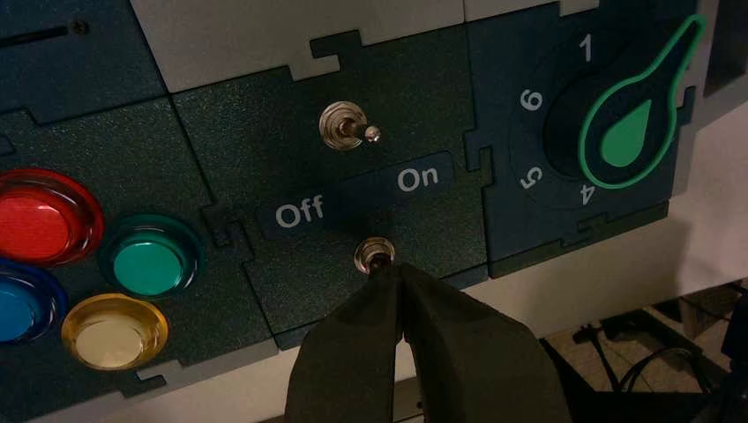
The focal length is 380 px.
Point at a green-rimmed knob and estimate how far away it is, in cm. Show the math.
Position in the image: (152, 248)
Endpoints: (132, 293), (170, 218)
Size in pixels = sqrt((170 - 132)^2 + (293 - 218)^2) = 84 px
Physical size: about 2.8 cm
Distance = focal length * physical size / size in pixels = 380 * 2.8 / 84 = 12.7 cm
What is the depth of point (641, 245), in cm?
32.2
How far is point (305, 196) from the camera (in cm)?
14.0
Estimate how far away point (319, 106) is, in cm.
12.9
